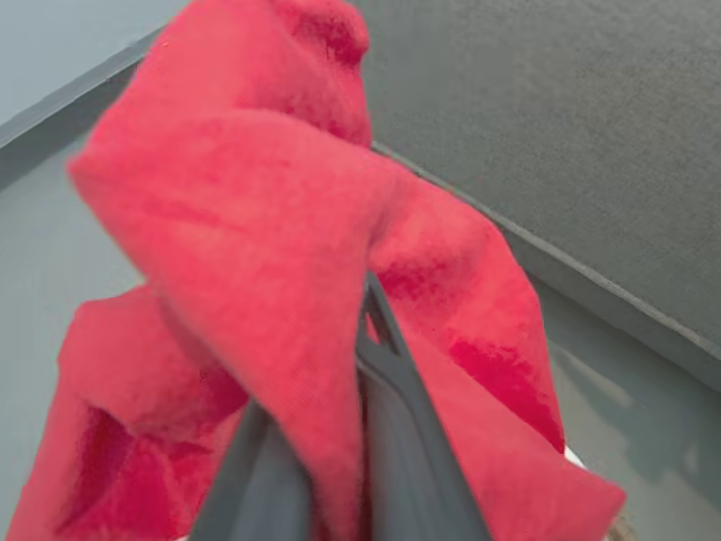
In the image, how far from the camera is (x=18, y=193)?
0.487 metres

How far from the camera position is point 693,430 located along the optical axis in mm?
429

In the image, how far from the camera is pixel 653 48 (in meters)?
0.235

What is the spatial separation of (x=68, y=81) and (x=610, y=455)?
626 millimetres

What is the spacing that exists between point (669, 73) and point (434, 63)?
0.435ft

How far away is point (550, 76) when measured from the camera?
271 millimetres

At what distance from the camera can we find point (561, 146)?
0.968ft

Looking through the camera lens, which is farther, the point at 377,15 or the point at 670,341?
the point at 670,341

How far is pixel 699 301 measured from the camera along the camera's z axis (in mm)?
313

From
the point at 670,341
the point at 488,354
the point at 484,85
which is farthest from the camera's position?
the point at 670,341

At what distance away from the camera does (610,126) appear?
27.0cm

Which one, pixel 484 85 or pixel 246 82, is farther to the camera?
pixel 484 85

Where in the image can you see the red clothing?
(265, 214)

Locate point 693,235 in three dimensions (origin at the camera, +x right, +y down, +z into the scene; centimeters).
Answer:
(19.2, -2.1, 28.3)

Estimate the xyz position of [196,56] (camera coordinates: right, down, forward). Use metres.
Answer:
(-0.030, -0.039, 0.083)

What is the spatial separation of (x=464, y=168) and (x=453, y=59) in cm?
8.4

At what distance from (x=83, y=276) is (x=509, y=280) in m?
0.425

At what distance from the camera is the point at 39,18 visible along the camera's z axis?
1.332 feet
